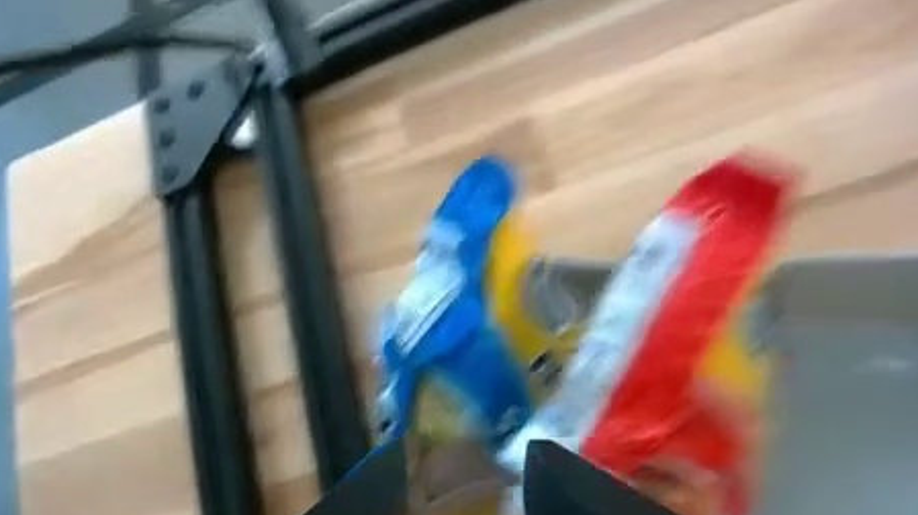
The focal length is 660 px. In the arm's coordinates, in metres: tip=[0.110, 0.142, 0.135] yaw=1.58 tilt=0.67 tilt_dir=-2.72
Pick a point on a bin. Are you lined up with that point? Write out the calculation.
Bin: at (910, 368)
Spot straight below the gripper: (555, 499)
Offset right in the picture ≈ 0.120 m
Offset up in the picture ≈ 0.041 m
Picture right, in the arm's axes = (cos(yaw), sin(yaw)) = (cos(1.58), sin(1.58)) = (-0.009, 1.000)
Picture up, in the arm's axes = (-sin(yaw), cos(yaw)) = (-1.000, -0.009)
Move = offset right × picture right + offset up × picture up = 0.120 × (-0.009, 1.000) + 0.041 × (-1.000, -0.009) = (-0.042, 0.120) m
Goal = tip + move = (0.110, 0.142) + (-0.042, 0.120) = (0.068, 0.262) m
Distance to move = √((-0.042)² + 0.120²) = 0.127 m
Lined up (within 0.02 m)? 0.127 ≥ 0.02, so no
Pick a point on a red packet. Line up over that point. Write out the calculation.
Red packet: at (675, 330)
Spot straight below the gripper: (555, 499)
Offset right in the picture ≈ 0.037 m
Offset up in the picture ≈ 0.029 m
Picture right, in the arm's axes = (cos(yaw), sin(yaw)) = (cos(1.58), sin(1.58)) = (-0.009, 1.000)
Picture up, in the arm's axes = (-sin(yaw), cos(yaw)) = (-1.000, -0.009)
Move = offset right × picture right + offset up × picture up = 0.037 × (-0.009, 1.000) + 0.029 × (-1.000, -0.009) = (-0.029, 0.037) m
Goal = tip + move = (0.110, 0.142) + (-0.029, 0.037) = (0.081, 0.179) m
Distance to move = √((-0.029)² + 0.037²) = 0.047 m
Lined up to begin with (within 0.02 m)? 0.047 ≥ 0.02, so no
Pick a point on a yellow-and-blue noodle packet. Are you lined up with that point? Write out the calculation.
Yellow-and-blue noodle packet: at (459, 330)
Spot straight below the gripper: (555, 499)
Offset right in the picture ≈ -0.010 m
Offset up in the picture ≈ 0.037 m
Picture right, in the arm's axes = (cos(yaw), sin(yaw)) = (cos(1.58), sin(1.58)) = (-0.009, 1.000)
Picture up, in the arm's axes = (-sin(yaw), cos(yaw)) = (-1.000, -0.009)
Move = offset right × picture right + offset up × picture up = -0.010 × (-0.009, 1.000) + 0.037 × (-1.000, -0.009) = (-0.037, -0.010) m
Goal = tip + move = (0.110, 0.142) + (-0.037, -0.010) = (0.073, 0.132) m
Distance to move = √((-0.037)² + (-0.010)²) = 0.038 m
Lined up (within 0.02 m)? 0.038 ≥ 0.02, so no
